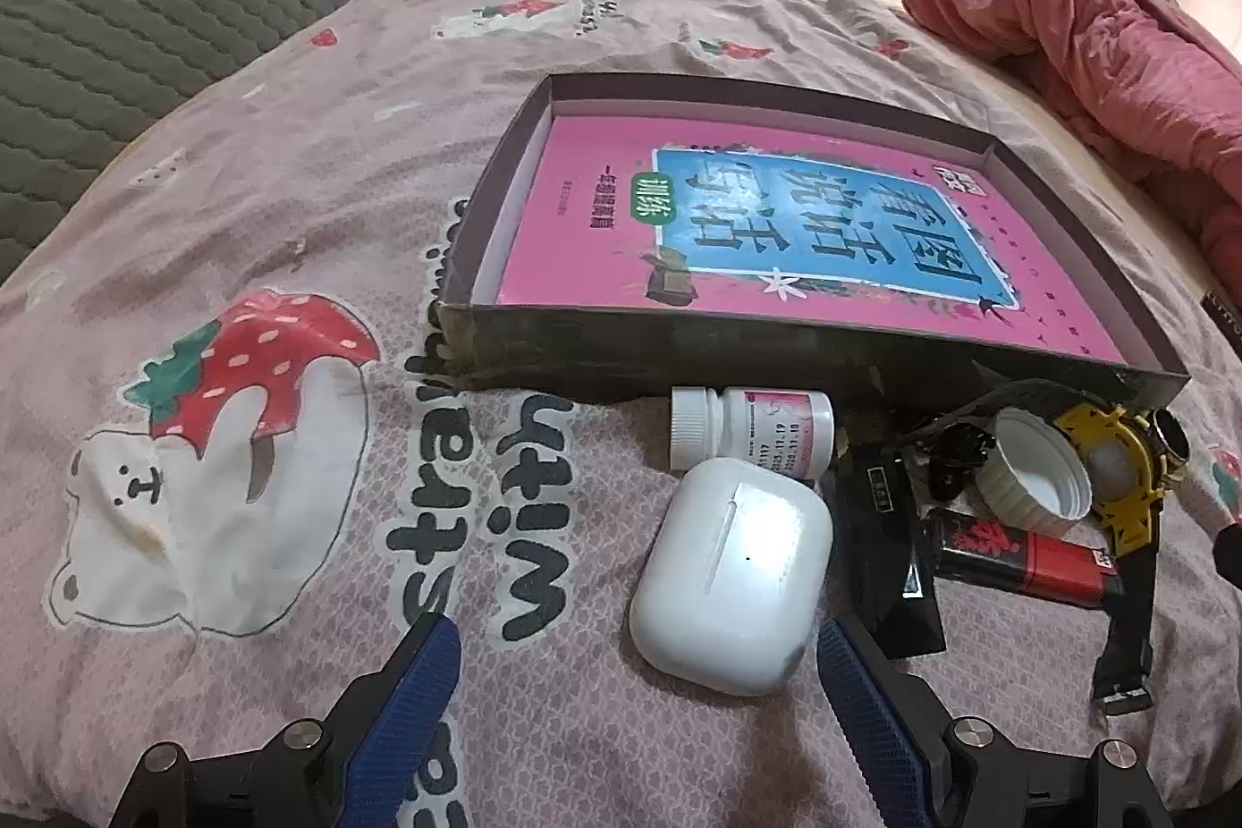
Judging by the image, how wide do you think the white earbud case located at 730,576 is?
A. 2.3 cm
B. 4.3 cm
B
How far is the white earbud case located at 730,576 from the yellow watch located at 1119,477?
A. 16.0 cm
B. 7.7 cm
A
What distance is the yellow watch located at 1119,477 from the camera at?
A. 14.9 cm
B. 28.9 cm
A
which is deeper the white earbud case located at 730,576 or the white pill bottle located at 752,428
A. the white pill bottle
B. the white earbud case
A
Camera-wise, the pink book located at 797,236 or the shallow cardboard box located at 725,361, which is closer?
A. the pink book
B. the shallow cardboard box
B
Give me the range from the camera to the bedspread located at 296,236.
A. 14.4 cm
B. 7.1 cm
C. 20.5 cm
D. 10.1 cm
C
